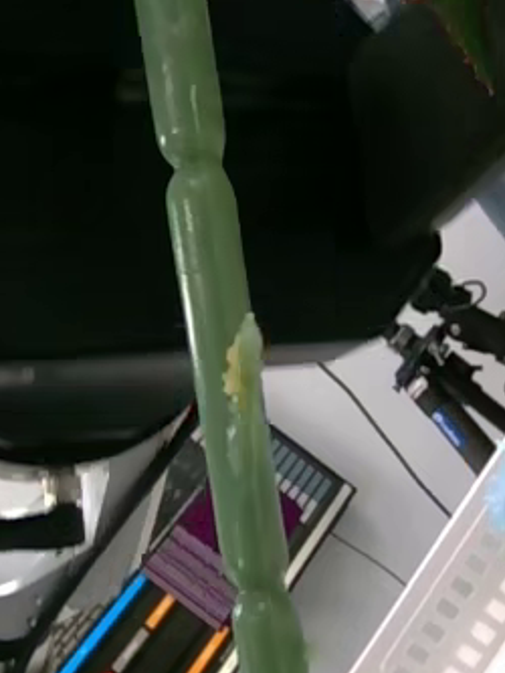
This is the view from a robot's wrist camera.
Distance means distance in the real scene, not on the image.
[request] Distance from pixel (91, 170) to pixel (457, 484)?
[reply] 90.8 in
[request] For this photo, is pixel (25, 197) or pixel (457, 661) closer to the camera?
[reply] pixel (25, 197)
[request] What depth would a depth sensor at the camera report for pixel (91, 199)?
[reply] 4.8 in
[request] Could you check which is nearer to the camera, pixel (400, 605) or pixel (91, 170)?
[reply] pixel (91, 170)
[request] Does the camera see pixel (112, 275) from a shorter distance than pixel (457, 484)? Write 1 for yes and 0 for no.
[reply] 1
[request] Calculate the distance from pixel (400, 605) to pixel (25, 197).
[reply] 26.6 in
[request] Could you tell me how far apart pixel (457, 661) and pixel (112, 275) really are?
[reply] 27.2 in
